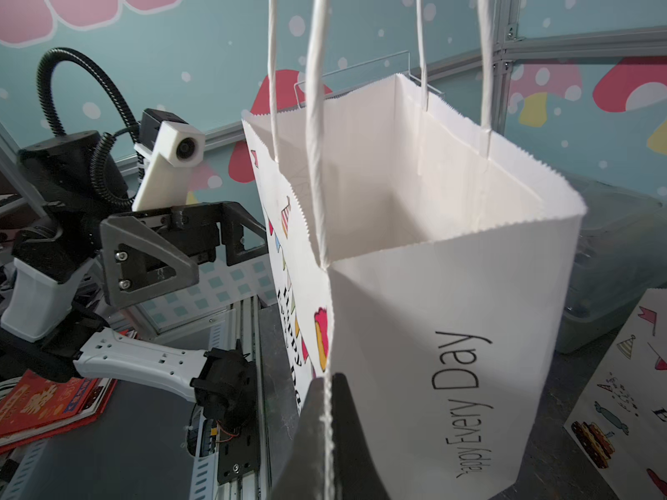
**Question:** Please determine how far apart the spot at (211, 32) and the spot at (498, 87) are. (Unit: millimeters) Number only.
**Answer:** 641

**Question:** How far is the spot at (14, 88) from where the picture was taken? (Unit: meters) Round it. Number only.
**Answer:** 0.46

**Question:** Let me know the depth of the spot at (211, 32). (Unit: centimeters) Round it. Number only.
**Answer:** 49

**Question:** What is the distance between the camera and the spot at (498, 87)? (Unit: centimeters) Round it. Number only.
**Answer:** 67

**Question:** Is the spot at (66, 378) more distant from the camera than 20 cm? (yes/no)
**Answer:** yes

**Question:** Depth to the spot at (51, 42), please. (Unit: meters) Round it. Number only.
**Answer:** 0.44

